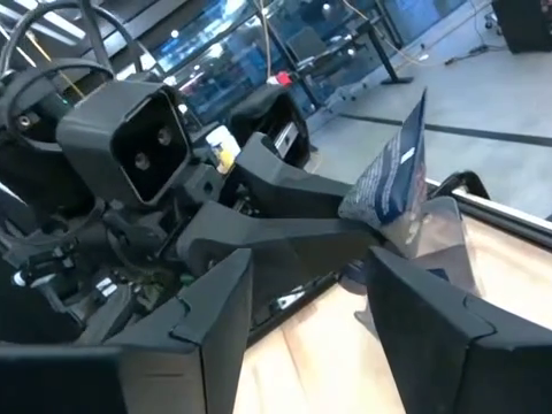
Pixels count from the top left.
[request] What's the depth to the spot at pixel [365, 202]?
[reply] 14.0 centimeters, roughly.
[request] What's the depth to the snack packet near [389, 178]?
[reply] 12.9 centimeters, roughly.
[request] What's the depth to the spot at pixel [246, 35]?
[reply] 463.1 centimeters, roughly.
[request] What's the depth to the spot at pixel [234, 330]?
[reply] 8.0 centimeters, roughly.
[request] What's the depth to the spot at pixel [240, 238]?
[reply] 15.8 centimeters, roughly.
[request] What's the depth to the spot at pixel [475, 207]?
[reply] 57.1 centimeters, roughly.
